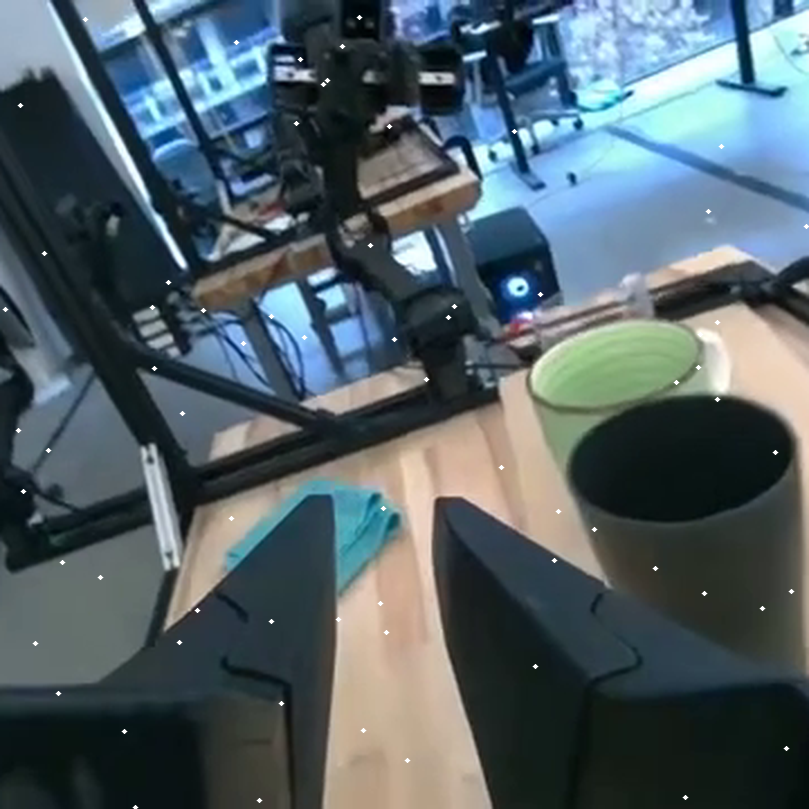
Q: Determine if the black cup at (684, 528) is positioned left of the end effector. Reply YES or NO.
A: NO
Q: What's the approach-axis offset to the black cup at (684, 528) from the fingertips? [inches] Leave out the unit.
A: 4.2
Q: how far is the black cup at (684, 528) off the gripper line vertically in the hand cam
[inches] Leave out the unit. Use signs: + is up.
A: -2.4
